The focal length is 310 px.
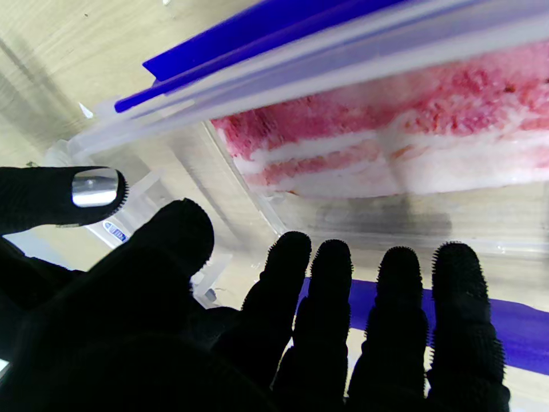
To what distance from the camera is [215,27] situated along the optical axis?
12.4cm

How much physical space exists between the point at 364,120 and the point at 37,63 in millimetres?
214

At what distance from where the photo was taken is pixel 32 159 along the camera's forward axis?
31.7 cm

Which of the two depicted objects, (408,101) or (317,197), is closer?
(408,101)

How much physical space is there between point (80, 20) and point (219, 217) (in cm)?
13.6

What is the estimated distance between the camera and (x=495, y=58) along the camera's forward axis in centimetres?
9.1

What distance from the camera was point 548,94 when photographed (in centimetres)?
9.1

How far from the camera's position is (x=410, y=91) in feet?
0.358

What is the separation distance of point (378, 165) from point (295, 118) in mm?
42

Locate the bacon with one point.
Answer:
(418, 131)

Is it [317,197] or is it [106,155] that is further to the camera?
[106,155]

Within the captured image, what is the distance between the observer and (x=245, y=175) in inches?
7.16

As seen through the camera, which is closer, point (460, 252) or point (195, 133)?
point (460, 252)

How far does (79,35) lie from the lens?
16.8cm

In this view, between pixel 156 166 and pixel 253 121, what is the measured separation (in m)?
0.101

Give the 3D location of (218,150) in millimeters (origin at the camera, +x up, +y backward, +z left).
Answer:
(32, -179, 32)

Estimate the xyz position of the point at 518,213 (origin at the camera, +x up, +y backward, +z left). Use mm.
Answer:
(-3, -122, -97)

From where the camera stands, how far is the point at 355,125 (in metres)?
0.129
